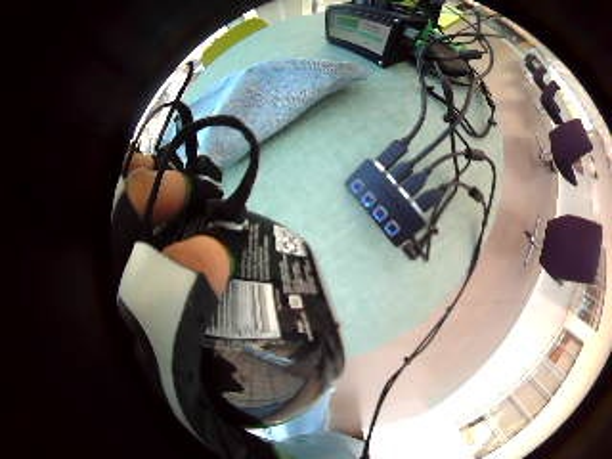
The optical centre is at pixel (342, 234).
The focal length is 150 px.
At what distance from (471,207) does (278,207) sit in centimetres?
25.9

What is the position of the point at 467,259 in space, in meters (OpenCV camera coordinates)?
(0.183, 0.036, 0.165)

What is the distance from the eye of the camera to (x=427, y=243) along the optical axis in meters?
0.150

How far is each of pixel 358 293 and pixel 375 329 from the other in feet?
0.257

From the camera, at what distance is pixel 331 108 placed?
5.59 inches

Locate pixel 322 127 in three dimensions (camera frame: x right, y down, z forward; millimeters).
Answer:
(-24, -131, 148)

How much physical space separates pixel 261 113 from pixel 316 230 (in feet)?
0.507

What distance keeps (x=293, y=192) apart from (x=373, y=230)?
0.353ft

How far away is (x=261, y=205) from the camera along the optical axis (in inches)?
6.90

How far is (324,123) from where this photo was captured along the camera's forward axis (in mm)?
147

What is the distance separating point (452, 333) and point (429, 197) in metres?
0.271

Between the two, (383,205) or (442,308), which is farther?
(442,308)

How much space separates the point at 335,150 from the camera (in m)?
0.153

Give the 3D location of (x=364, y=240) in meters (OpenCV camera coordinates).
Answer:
(0.026, 0.007, 0.173)

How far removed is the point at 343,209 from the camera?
0.549 ft

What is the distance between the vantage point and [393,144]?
0.117 metres

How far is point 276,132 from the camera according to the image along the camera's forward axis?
0.153m

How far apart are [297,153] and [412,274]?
0.212 metres

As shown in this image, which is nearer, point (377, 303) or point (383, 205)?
point (383, 205)

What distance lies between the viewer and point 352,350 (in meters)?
0.216
